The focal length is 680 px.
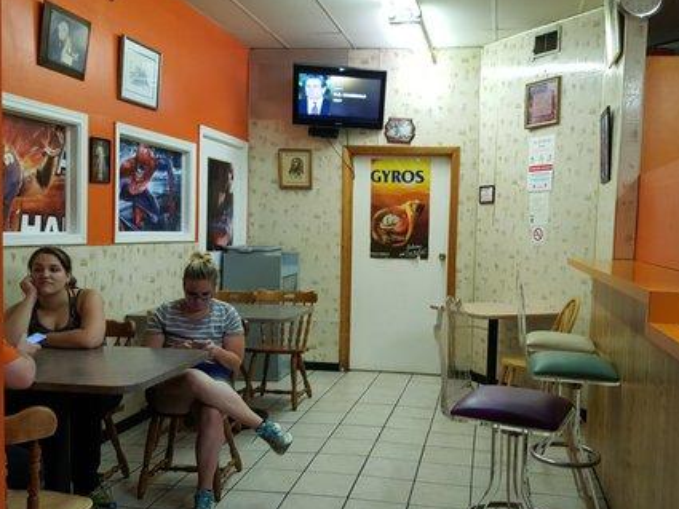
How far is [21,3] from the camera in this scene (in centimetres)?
320

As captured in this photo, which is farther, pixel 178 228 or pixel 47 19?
pixel 178 228

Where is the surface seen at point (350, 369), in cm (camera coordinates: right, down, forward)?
(10, 102, 605)

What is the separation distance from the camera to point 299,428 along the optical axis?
4.29 meters

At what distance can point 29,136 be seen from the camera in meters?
3.39

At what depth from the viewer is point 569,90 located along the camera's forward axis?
484cm

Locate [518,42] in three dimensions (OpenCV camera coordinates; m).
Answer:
(1.39, -1.65, 5.24)

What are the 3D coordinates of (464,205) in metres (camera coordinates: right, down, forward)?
(1.05, -0.42, 5.68)

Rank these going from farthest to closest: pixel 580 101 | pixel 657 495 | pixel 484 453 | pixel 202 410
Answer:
1. pixel 580 101
2. pixel 484 453
3. pixel 202 410
4. pixel 657 495

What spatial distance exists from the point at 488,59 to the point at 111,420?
3944 millimetres

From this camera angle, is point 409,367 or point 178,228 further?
point 409,367

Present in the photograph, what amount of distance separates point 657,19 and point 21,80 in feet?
14.0

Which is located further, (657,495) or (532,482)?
(532,482)

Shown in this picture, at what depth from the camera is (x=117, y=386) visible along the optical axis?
2.32m

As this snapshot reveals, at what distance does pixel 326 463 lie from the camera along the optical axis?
366 cm

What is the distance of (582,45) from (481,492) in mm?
3181

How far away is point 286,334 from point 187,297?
6.89ft

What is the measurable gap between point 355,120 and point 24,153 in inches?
114

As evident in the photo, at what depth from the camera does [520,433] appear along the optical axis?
2333 mm

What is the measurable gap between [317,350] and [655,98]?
3535 mm

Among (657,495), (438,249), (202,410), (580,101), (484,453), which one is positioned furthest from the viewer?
(438,249)

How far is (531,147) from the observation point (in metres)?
5.14

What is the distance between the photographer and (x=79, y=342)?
9.68 feet
